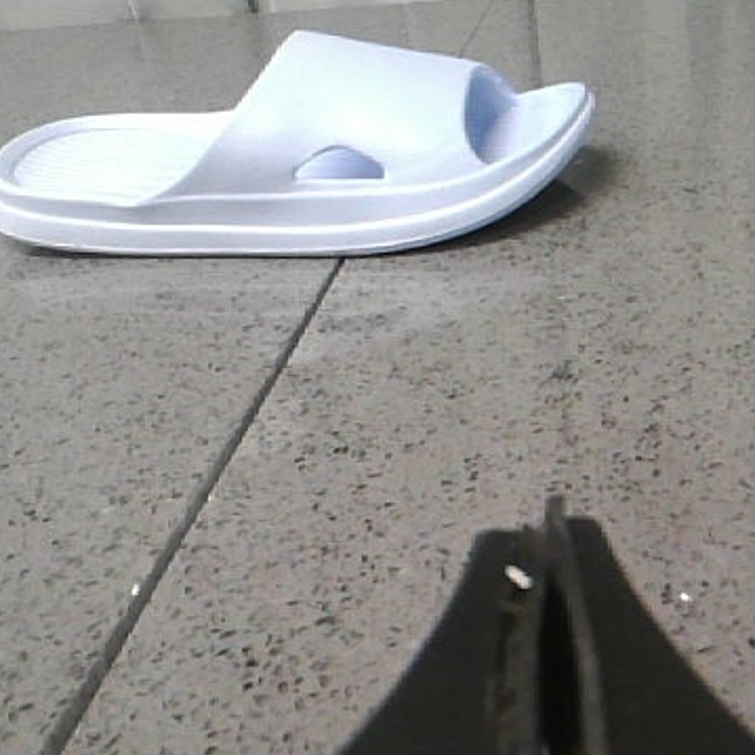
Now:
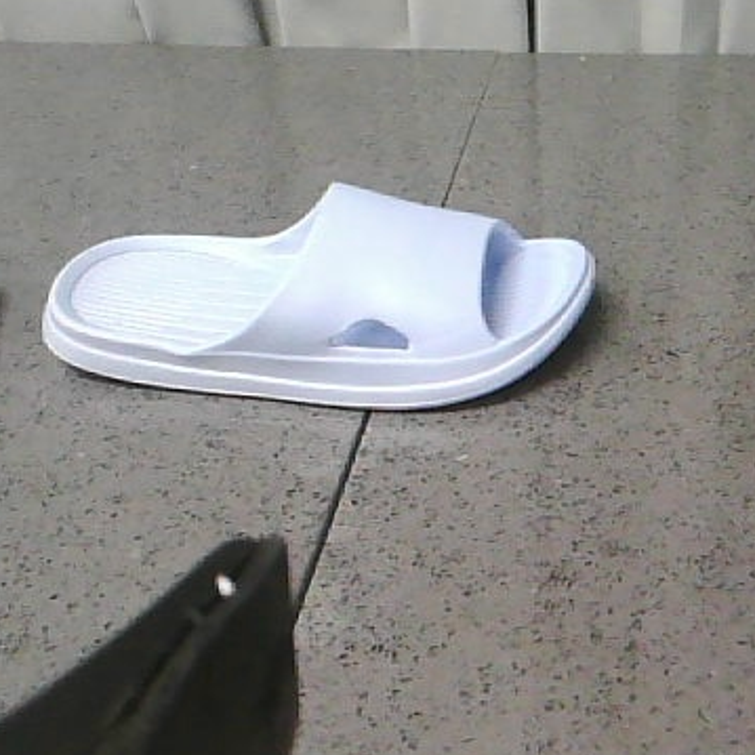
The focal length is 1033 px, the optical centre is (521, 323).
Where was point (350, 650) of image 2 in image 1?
[308, 454]
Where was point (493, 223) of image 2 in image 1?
[476, 66]
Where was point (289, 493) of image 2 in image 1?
[246, 328]
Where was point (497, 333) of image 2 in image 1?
[486, 158]
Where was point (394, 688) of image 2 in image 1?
[360, 484]
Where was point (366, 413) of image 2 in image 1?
[340, 259]
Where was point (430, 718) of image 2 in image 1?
[403, 507]
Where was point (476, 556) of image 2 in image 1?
[463, 364]
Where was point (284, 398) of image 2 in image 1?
[247, 251]
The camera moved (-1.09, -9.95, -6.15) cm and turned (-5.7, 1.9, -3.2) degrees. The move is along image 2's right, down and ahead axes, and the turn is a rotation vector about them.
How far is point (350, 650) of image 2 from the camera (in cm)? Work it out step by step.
In image 1: (308, 454)
Lens distortion: small
With the camera's turn undone = (308, 454) rotated by (5.7, -1.9, 3.2) degrees = (270, 338)
Parallax in y = 338 - 650 = -312 px
Pixels from centre = 338 - 323 = 15 px
Depth = (focal length * move down - pixels from centre * move ahead) / parallax = (1033 * (-9.95) - 15 * (-6.15)) / (-312) = (-10278.35 - (-92.25)) / (-312) = -10186.1 / (-312) = 32.6 cm
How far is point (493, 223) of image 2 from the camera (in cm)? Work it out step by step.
In image 1: (476, 66)
Lens distortion: small
With the camera's turn undone = (476, 66) rotated by (5.7, -1.9, 3.2) degrees = (458, -50)
Parallax in y = -50 - 223 = -273 px
Pixels from centre = -50 - 323 = -373 px
Depth = (focal length * move down - pixels from centre * move ahead) / parallax = (1033 * (-9.95) - (-373) * (-6.15)) / (-273) = (-10278.35 - 2293.95) / (-273) = -12572.3 / (-273) = 46.1 cm
